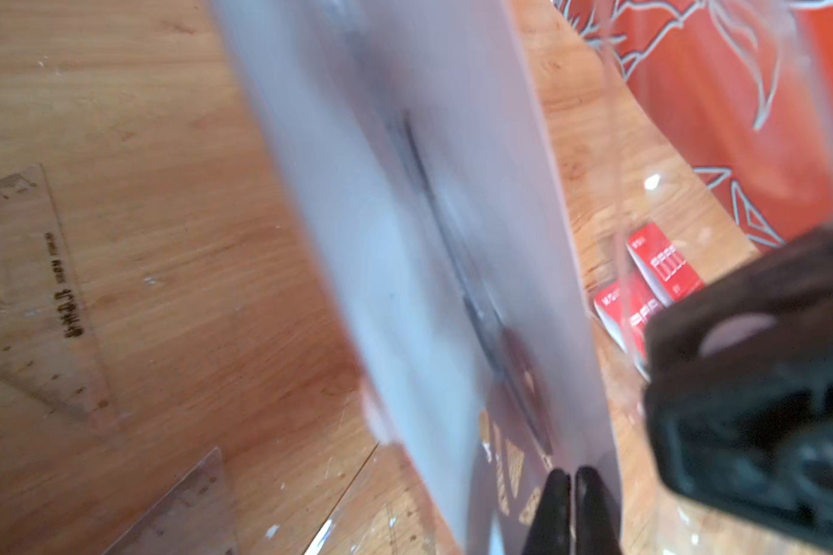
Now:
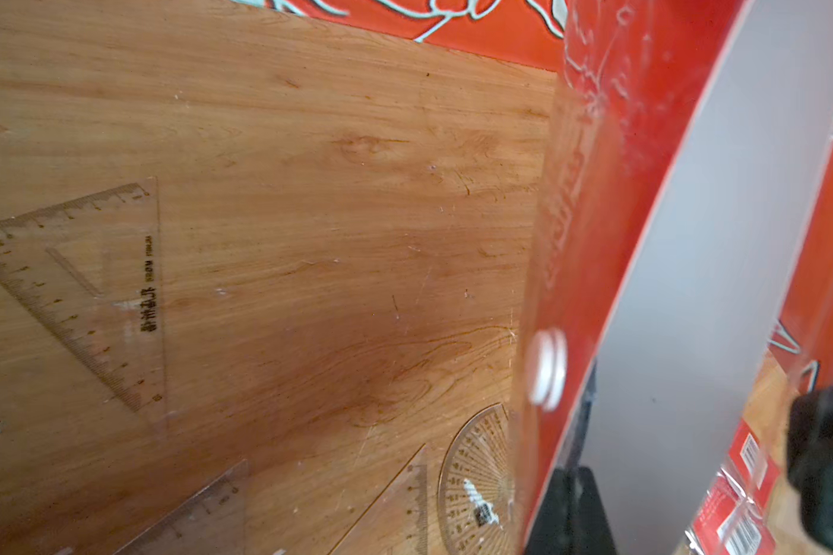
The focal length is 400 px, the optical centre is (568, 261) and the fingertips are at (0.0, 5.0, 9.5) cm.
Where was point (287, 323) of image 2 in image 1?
[235, 302]
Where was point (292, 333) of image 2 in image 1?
[243, 312]
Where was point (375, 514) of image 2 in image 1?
[368, 475]
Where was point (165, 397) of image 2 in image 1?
[112, 401]
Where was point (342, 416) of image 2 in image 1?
[316, 387]
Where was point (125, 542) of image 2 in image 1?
[104, 549]
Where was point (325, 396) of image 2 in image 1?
[293, 370]
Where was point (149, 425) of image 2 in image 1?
[102, 432]
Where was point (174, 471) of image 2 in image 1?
[142, 472]
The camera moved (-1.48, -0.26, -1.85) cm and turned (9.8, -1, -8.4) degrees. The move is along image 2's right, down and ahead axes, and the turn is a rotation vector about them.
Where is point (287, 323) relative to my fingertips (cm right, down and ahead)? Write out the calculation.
Match in image 1: (235, 302)
Lens distortion: small
With the camera's turn undone = (235, 302) rotated by (-9.8, 1, 8.4) degrees = (232, 322)
Parallax in x = 232 - 287 = -55 px
Pixels from centre = 232 - 568 = -336 px
Depth = (focal length * move right - pixels from centre * move ahead) / parallax = (400 * (-1.48) - (-336) * (-1.85)) / (-55) = (-592 - 621.6) / (-55) = -1213.6 / (-55) = 22.1 cm
Right of the camera: about -15.7 cm
Down from the camera: about 3.2 cm
Offset = (right, down, depth) - fingertips = (-15.7, 3.2, 22.1) - (0.0, 5.0, 9.5) = (-15.7, -1.8, 12.6) cm
Between the fingers? no
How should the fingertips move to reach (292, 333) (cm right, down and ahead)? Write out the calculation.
Match in image 1: (243, 312)
Lens distortion: small
With the camera's turn undone = (243, 312) rotated by (-9.8, 1, 8.4) degrees = (237, 333)
Parallax in x = 237 - 292 = -55 px
Pixels from centre = 237 - 568 = -331 px
Depth = (focal length * move right - pixels from centre * move ahead) / parallax = (400 * (-1.48) - (-331) * (-1.85)) / (-55) = (-592 - 612.35) / (-55) = -1204.35 / (-55) = 21.9 cm
Right of the camera: about -15.2 cm
Down from the camera: about 3.7 cm
Offset = (right, down, depth) - fingertips = (-15.2, 3.7, 21.9) - (0.0, 5.0, 9.5) = (-15.2, -1.3, 12.4) cm
Between the fingers? no
